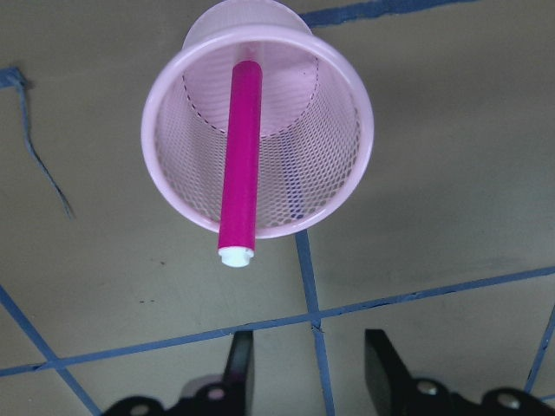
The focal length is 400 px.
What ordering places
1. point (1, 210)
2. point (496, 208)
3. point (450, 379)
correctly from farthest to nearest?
1. point (450, 379)
2. point (496, 208)
3. point (1, 210)

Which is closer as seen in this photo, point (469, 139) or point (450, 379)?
point (469, 139)

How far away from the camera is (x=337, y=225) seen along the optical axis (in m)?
0.310

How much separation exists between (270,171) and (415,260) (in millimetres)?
178

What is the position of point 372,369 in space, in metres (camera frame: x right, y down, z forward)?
(0.034, 0.058, 0.147)

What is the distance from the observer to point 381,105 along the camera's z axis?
257mm

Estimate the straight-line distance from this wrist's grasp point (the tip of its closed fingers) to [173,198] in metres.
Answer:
0.084

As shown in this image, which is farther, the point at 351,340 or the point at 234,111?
the point at 351,340

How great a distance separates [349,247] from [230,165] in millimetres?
174

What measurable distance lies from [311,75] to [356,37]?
1.32 inches

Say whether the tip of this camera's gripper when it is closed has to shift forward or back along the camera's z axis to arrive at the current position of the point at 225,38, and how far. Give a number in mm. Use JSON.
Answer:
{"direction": "back", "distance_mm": 29}

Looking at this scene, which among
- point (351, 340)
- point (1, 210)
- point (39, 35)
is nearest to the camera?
point (39, 35)

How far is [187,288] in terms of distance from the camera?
0.333m

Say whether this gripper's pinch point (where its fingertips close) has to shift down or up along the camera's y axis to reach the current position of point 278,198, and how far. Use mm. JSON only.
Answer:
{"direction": "up", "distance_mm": 63}

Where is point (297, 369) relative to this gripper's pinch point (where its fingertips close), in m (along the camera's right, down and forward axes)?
(0.008, 0.106, 0.251)

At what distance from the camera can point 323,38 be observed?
0.231m

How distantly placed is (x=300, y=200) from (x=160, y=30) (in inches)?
4.86

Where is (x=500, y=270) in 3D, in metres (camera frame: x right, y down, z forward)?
(0.195, 0.054, 0.353)

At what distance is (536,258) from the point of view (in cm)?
34.8

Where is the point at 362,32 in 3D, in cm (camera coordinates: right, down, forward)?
(4.8, -10.2, 23.1)

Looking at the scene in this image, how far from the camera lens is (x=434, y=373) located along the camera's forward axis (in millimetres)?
438

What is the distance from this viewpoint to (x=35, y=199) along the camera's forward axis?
27.4 cm

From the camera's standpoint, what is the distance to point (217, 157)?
0.739 ft

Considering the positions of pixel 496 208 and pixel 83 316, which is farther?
pixel 83 316

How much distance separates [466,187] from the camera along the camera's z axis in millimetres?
299

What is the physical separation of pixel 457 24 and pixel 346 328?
269mm
